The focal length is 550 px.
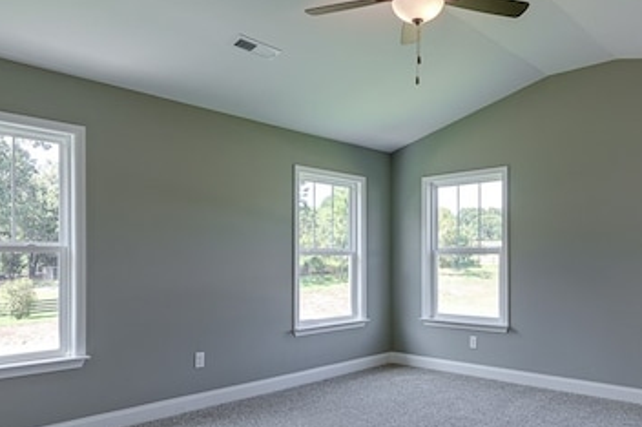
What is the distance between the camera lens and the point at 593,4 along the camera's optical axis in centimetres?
349

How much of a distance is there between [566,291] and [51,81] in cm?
436

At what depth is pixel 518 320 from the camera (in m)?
5.10

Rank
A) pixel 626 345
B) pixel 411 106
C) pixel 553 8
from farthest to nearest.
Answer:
pixel 411 106 > pixel 626 345 > pixel 553 8

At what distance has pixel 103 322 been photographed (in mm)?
3975

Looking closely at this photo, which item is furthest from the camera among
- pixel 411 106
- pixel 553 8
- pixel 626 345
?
pixel 411 106

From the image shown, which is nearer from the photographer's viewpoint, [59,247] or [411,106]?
[59,247]

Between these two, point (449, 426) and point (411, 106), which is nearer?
point (449, 426)

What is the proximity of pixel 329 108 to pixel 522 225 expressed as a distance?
2.11 metres

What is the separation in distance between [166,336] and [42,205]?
128cm

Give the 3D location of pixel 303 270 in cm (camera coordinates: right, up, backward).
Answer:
(-16, -58, -545)

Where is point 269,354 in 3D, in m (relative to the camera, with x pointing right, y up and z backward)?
(-0.46, -1.30, -5.01)

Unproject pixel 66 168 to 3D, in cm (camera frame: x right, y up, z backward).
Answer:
(-170, 29, -393)

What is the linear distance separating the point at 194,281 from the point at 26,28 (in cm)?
207

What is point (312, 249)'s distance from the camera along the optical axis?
5530mm

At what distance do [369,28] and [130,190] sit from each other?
2053 millimetres

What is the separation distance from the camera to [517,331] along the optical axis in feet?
16.7

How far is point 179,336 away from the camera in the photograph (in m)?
4.39

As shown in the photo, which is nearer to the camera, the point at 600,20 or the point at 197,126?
the point at 600,20

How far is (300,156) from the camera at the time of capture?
17.8 feet

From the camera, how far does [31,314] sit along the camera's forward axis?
148 inches

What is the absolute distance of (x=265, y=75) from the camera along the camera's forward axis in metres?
4.26

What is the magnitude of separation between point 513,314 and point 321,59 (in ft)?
9.68
